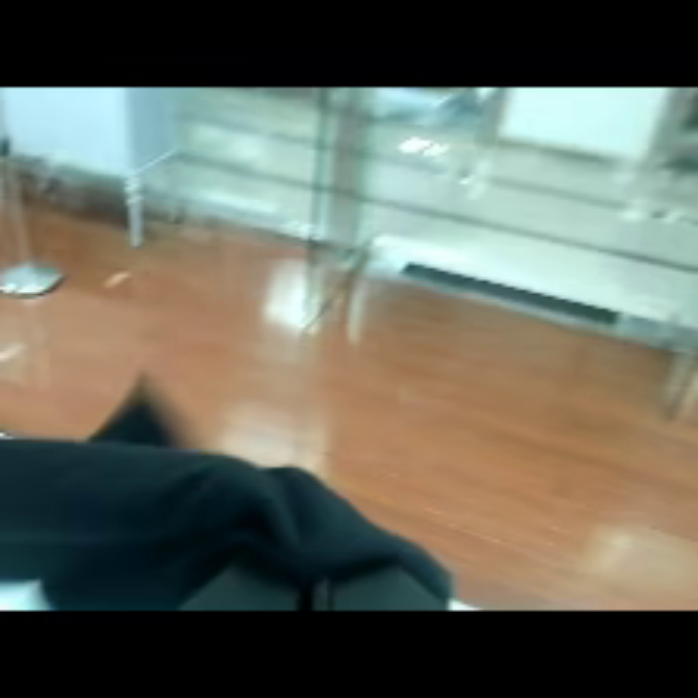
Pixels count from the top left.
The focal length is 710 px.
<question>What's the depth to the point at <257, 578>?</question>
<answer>about 14.4 cm</answer>
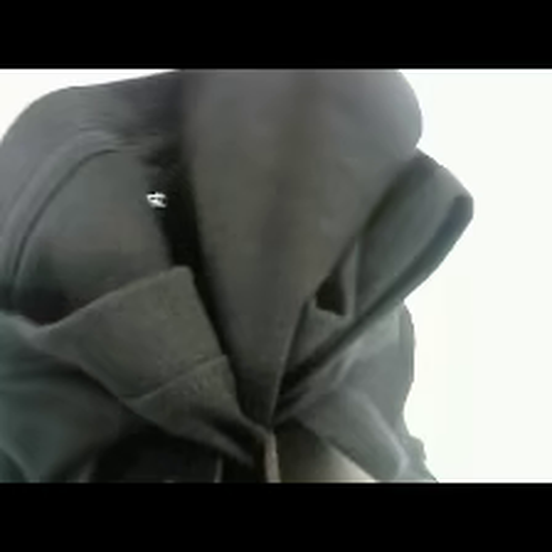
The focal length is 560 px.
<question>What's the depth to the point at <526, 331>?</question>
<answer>about 45.6 cm</answer>
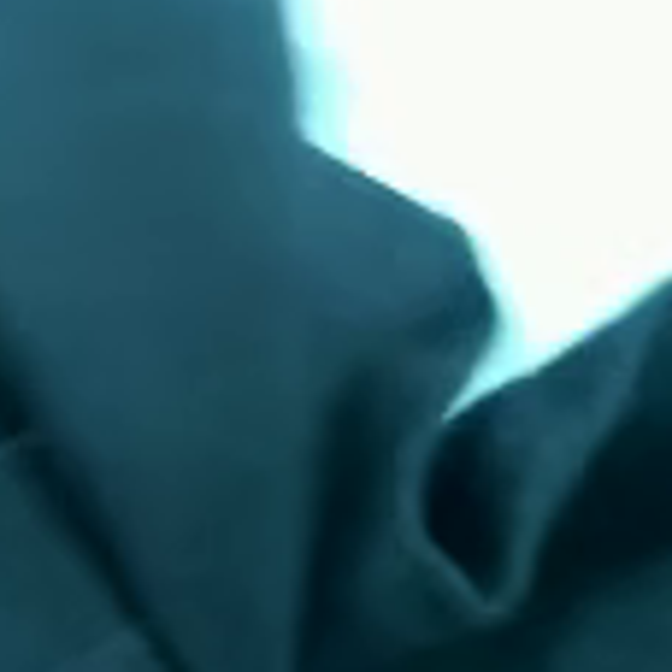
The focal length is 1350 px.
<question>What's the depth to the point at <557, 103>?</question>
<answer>about 36.4 cm</answer>
